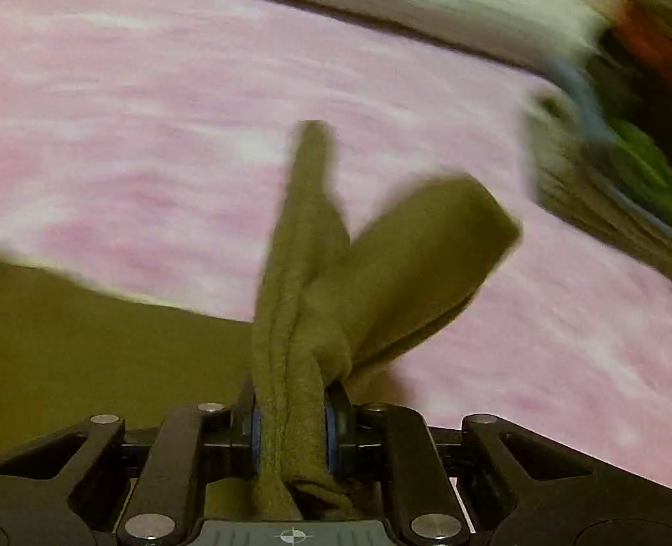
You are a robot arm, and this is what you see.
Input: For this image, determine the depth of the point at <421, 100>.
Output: roughly 56.2 cm
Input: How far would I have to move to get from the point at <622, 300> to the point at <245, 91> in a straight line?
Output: roughly 44.1 cm
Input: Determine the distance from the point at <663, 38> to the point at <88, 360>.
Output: roughly 53.7 cm
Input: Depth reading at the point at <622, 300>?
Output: roughly 44.9 cm
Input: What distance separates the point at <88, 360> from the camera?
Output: roughly 23.9 cm
